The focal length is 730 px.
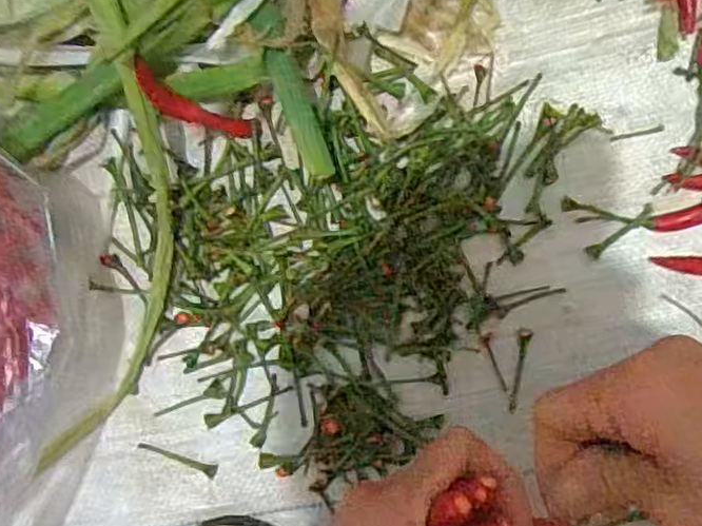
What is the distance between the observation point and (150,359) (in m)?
0.41

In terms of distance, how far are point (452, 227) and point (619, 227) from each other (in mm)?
87

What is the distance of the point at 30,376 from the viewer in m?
0.34

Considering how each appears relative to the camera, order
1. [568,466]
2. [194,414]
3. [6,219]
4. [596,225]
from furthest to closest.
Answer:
[194,414] → [596,225] → [6,219] → [568,466]

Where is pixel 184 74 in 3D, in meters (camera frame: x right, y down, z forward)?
(-0.085, -0.097, 0.372)

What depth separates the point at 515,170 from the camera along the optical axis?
37.7cm

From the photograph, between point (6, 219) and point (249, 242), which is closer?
point (6, 219)

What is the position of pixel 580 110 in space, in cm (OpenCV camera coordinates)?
(11.6, -7.8, 36.8)

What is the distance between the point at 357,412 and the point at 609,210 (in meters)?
0.17

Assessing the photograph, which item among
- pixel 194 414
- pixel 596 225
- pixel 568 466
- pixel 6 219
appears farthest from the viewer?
pixel 194 414

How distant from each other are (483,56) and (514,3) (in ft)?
0.10

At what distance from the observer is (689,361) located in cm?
22.7

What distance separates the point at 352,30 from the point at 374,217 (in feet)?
0.31

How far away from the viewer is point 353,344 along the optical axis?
0.40 m

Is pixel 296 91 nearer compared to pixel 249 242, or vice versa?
pixel 296 91

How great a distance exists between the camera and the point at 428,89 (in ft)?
1.20

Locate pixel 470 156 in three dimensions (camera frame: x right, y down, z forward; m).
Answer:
(0.062, -0.055, 0.376)

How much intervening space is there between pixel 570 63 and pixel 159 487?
0.33 meters

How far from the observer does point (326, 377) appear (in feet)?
1.33

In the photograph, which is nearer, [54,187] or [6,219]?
[6,219]

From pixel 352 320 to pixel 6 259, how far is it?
0.572 ft

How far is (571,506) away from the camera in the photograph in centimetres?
25.1

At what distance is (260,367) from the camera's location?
0.41m
